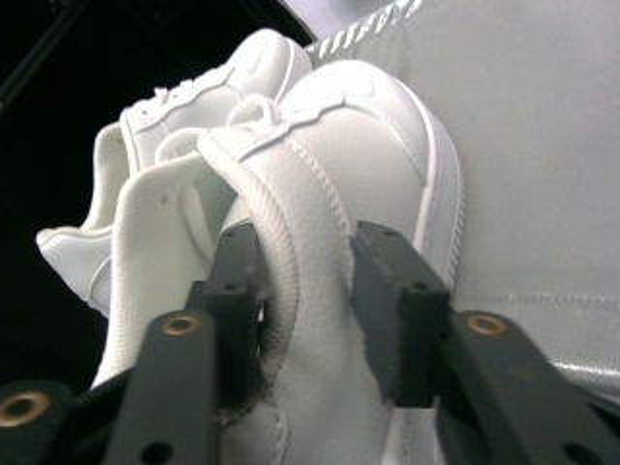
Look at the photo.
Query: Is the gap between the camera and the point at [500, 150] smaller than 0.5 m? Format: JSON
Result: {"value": true}
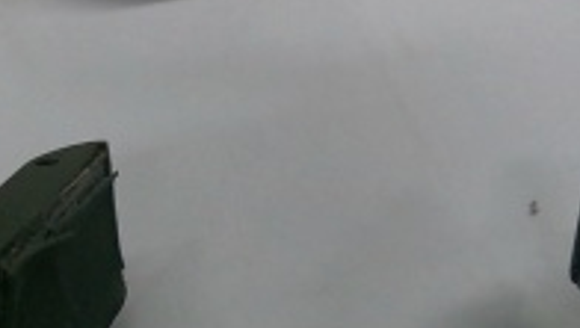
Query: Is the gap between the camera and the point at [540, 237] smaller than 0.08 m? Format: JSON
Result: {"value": false}
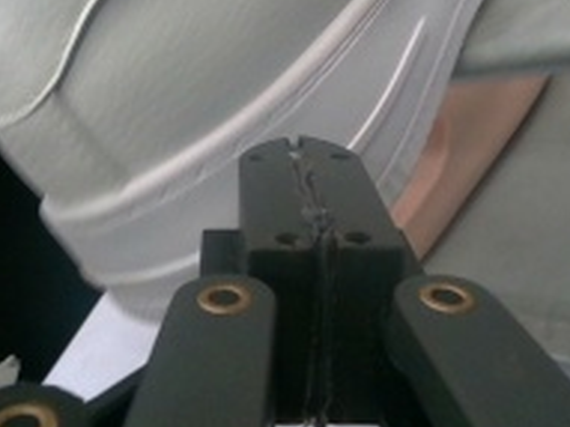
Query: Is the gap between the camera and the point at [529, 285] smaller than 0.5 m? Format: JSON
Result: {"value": true}
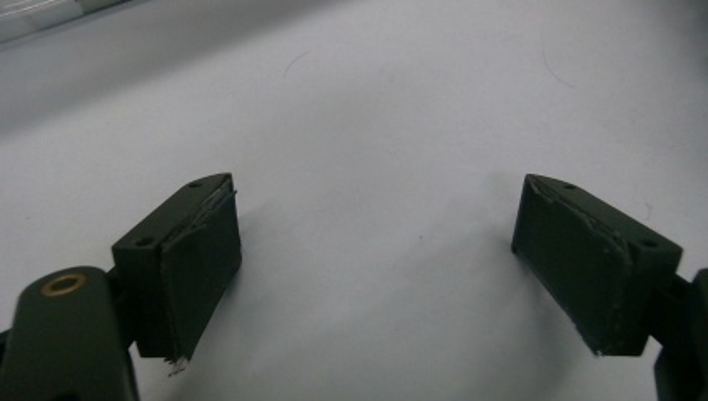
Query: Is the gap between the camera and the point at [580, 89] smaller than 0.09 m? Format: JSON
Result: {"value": false}
